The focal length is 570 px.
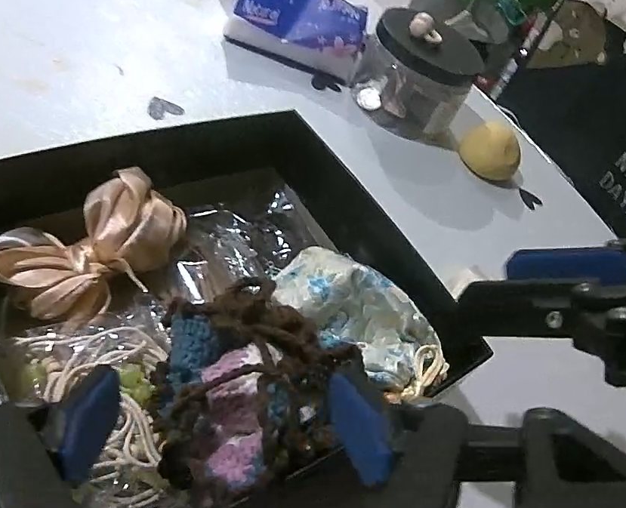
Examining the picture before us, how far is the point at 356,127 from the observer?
0.456m

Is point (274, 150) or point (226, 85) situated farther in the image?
point (226, 85)

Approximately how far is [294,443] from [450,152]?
36.2 cm

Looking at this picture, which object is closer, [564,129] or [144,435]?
[144,435]

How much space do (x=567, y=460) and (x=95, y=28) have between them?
469mm

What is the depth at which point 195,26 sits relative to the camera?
1.574 ft

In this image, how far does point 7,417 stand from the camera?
0.090 m

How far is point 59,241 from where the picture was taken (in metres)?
0.249

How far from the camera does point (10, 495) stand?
6.5 centimetres

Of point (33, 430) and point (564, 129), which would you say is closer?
point (33, 430)

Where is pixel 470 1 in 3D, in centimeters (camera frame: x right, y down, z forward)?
(52.7, -79.1, 162.6)

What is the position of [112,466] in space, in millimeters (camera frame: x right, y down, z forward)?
(-75, 82, 195)

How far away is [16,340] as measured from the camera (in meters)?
0.209

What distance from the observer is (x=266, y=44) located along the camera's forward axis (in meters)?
0.469

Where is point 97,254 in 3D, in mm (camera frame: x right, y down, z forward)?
(-98, 1, 244)

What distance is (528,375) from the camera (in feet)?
1.144

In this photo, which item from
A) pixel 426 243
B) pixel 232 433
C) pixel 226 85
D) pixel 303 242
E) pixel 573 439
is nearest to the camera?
pixel 573 439

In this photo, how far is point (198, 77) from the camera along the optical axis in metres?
0.428

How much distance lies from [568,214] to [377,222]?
29.9 centimetres

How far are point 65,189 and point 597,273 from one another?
0.782 feet

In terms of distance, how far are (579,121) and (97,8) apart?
1418 millimetres

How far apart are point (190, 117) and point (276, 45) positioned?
12.6 centimetres

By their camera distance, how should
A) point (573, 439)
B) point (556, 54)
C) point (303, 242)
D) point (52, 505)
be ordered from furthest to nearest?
point (556, 54) > point (303, 242) > point (573, 439) > point (52, 505)
